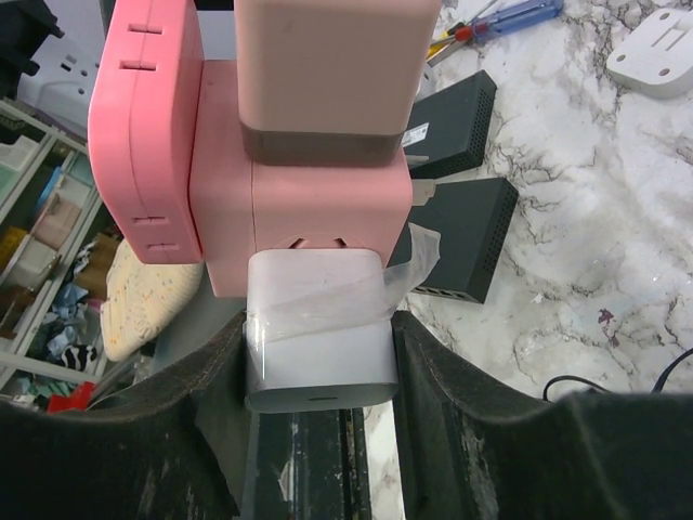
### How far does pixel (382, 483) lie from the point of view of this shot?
326 mm

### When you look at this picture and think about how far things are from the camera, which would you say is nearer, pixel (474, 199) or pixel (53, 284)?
pixel (474, 199)

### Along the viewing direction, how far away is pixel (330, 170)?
114 mm

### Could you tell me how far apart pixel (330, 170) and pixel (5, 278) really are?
2533 mm

